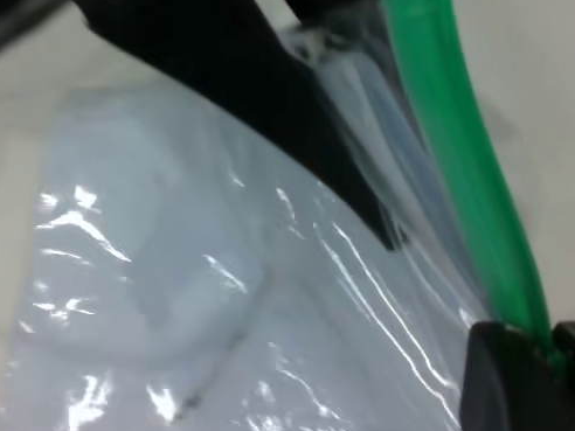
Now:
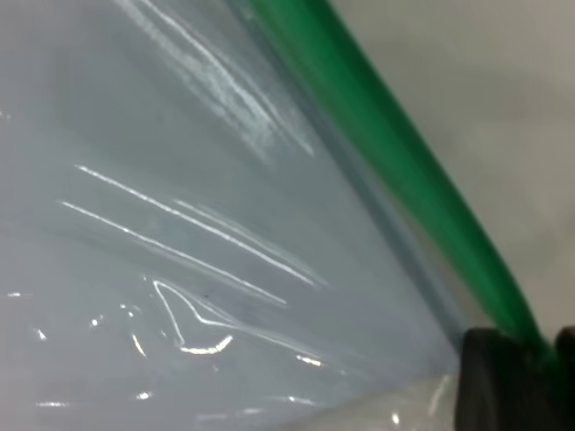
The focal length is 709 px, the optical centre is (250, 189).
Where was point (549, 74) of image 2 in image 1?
out of view
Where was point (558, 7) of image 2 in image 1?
out of view
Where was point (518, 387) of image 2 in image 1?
on the gripper
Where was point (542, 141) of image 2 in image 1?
out of view
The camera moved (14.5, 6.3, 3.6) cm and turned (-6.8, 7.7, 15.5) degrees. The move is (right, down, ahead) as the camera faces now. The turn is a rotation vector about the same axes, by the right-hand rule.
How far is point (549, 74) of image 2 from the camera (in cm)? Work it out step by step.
Same point in image 1: out of view, so can't triangulate
Estimated depth ≈ 16.5 cm
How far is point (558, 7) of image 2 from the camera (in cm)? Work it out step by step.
Same point in image 1: out of view, so can't triangulate
Estimated depth ≈ 16.8 cm
